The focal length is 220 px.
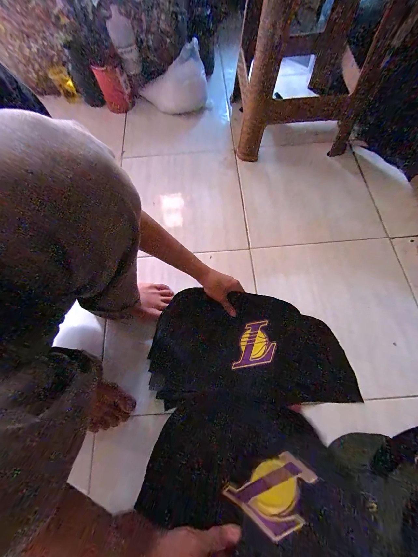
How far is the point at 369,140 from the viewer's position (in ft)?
2.37

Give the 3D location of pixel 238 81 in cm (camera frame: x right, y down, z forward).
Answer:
(9.6, -65.2, 73.0)

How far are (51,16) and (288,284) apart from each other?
116.2 centimetres

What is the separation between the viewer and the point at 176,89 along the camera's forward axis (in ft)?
2.86

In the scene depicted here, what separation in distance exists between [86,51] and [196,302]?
1.01 metres

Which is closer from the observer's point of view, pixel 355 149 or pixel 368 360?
pixel 368 360

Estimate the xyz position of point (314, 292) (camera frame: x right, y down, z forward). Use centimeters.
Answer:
(27.8, 3.7, 58.1)

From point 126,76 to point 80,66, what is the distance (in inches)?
6.87

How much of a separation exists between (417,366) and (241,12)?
1178 millimetres

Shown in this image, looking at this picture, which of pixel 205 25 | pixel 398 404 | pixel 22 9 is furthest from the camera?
pixel 205 25

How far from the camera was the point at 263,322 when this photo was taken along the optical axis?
0.54m

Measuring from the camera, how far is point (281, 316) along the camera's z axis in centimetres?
53.3

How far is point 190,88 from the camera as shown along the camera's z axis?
2.817 ft

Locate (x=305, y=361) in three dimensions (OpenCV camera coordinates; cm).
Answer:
(22.7, 19.7, 52.0)

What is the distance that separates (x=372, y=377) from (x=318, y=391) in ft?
0.41

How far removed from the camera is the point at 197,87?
2.780ft

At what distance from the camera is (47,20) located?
73.5 centimetres

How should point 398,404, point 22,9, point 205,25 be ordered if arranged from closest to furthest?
1. point 398,404
2. point 22,9
3. point 205,25

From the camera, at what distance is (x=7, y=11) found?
2.329ft

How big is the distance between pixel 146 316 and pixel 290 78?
1117 mm

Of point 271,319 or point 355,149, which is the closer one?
point 271,319

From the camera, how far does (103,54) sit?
815 millimetres

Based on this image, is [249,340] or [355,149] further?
[355,149]
